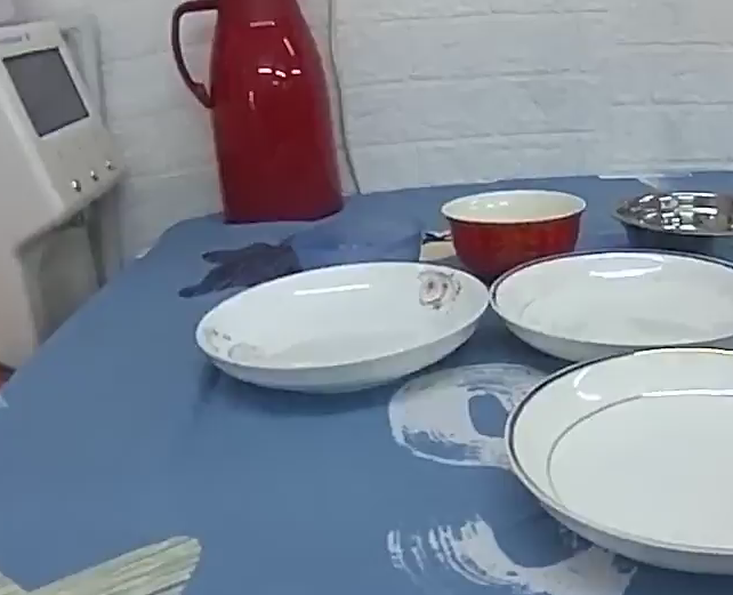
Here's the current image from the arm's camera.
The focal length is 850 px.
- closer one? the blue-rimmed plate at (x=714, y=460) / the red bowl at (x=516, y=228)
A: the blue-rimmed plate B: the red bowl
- A
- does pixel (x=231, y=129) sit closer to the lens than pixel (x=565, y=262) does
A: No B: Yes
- A
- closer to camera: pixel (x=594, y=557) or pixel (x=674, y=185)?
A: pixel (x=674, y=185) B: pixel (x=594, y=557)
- B
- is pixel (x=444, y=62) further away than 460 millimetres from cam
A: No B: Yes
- B
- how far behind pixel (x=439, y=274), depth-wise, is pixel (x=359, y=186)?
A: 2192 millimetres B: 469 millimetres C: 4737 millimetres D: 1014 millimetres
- B
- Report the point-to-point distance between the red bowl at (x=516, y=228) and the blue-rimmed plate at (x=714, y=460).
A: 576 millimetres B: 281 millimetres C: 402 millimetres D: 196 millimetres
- B
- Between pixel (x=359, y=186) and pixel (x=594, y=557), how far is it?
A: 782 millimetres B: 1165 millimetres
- A
